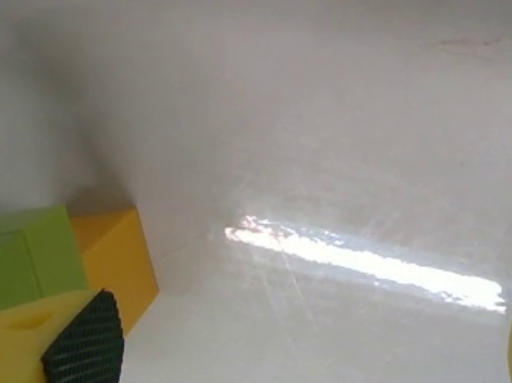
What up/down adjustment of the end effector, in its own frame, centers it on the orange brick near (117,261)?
Down 2.2 inches.
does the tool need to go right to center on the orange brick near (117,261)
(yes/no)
No.
